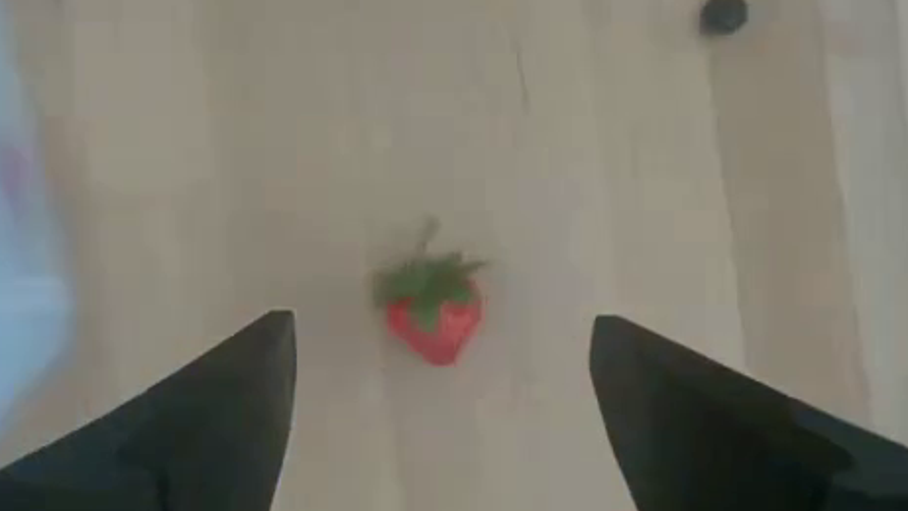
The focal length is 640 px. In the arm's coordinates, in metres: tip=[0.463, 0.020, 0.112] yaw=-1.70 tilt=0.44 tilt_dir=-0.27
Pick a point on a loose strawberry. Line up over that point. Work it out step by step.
Loose strawberry: pixel (433, 313)
Where the gripper would land: (396, 323)
Offset right in the picture ≈ 0.014 m
Offset up in the picture ≈ 0.004 m
Picture right, in the arm's axes = (cos(yaw), sin(yaw)) = (cos(-1.70), sin(-1.70)) = (-0.129, -0.992)
Picture up, in the arm's axes = (-sin(yaw), cos(yaw)) = (0.992, -0.129)
Move = offset right × picture right + offset up × picture up = 0.014 × (-0.129, -0.992) + 0.004 × (0.992, -0.129) = (0.002, -0.014) m
New position = tip + move = (0.463, 0.020) + (0.002, -0.014) = (0.465, 0.006) m
Length of the move = √(0.002² + (-0.014)²) = 0.014 m
Already lined up (within 0.02 m)? 0.014 < 0.02, so yes
